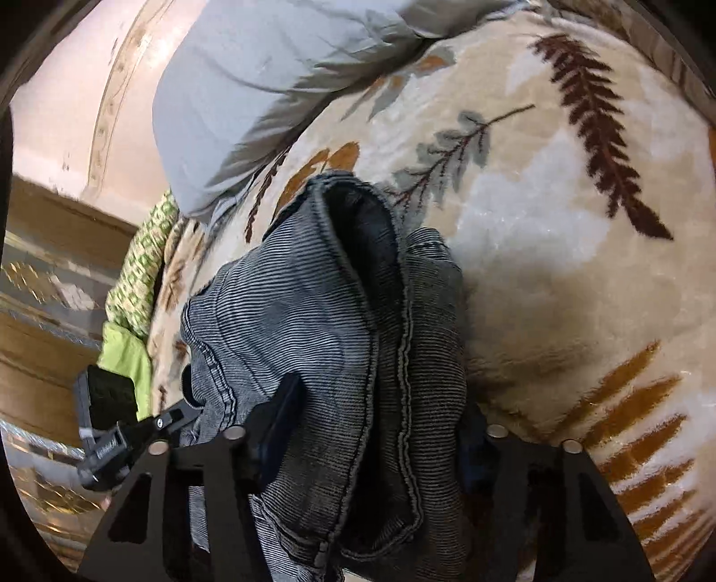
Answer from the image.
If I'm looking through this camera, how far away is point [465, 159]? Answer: 0.151 m.
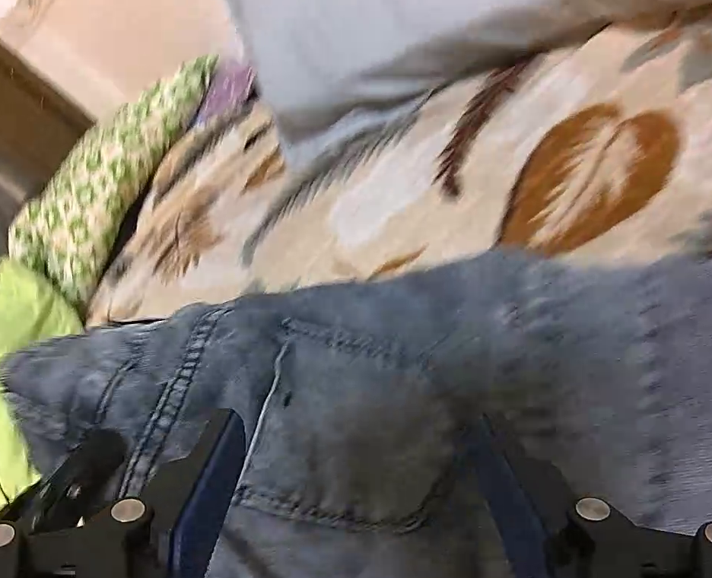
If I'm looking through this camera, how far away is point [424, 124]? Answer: 0.431 m.
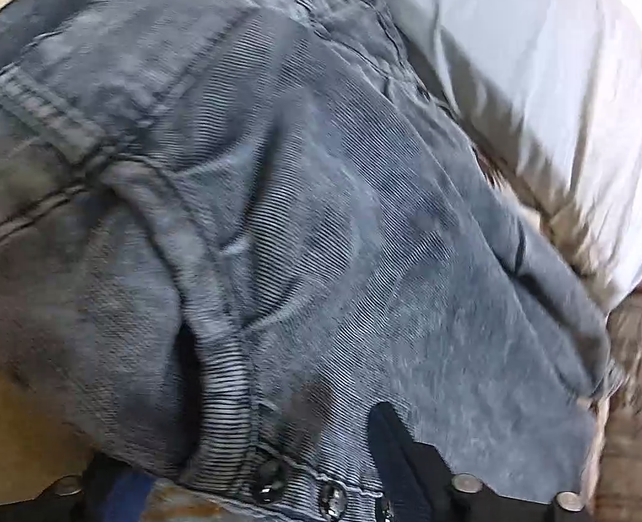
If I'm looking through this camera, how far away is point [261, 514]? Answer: 0.086 m.
